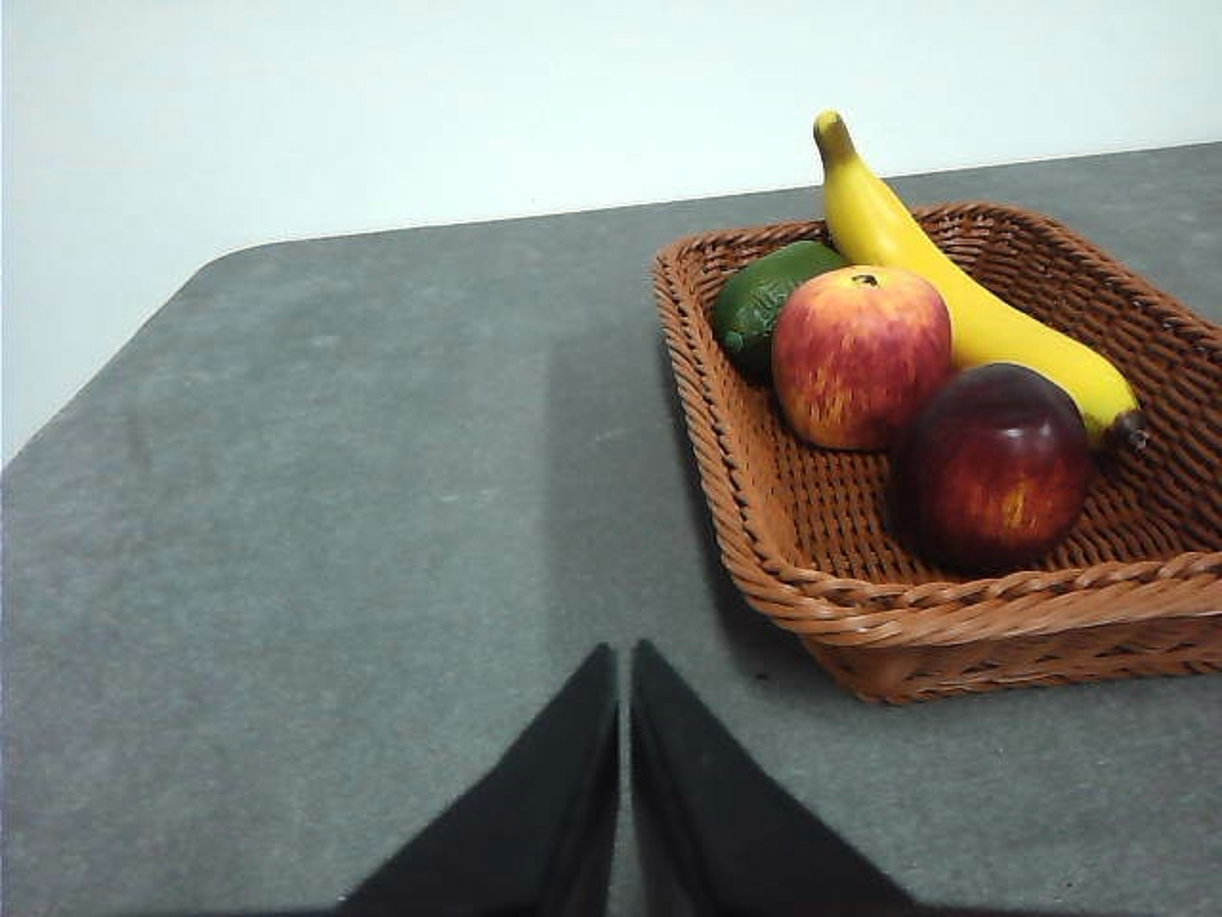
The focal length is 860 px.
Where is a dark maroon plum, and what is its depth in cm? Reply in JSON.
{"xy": [995, 467], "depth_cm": 26.3}
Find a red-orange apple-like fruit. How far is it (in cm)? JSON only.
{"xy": [860, 354], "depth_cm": 32.1}
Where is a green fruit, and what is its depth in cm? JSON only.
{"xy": [766, 298], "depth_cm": 38.6}
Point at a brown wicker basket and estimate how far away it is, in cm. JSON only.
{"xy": [900, 614], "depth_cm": 20.8}
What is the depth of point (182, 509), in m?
0.38
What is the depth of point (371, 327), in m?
0.54
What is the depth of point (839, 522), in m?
0.32
